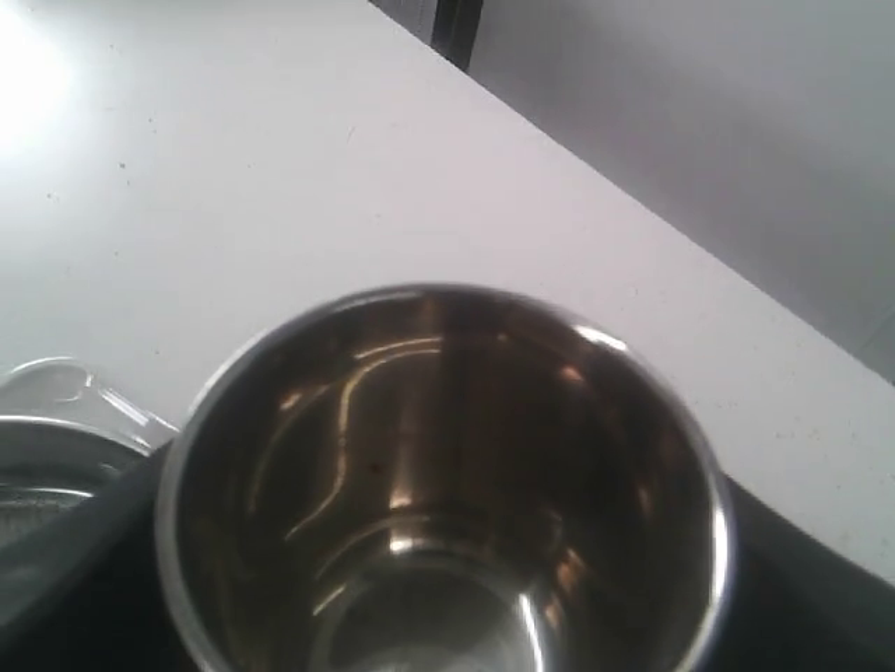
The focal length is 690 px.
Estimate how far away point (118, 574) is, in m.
0.08
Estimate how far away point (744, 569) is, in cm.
9.2
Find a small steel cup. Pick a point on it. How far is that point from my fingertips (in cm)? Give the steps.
Where the fingertips would meet: pixel (442, 491), depth ≈ 12.0 cm
Small steel cup: pixel (421, 406), depth ≈ 12.3 cm
Ahead = object depth - fingertip depth = 12.3 - 12.0 = 0.3 cm
Right of the fingertips ≈ -0.4 cm
Down from the fingertips ≈ -1.4 cm
Distance = sqrt(ahead^2 + right^2 + down^2) = sqrt(0.3^2 + (-0.4)^2 + (-1.4)^2) = 1.5 cm
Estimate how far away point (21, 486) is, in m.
0.28
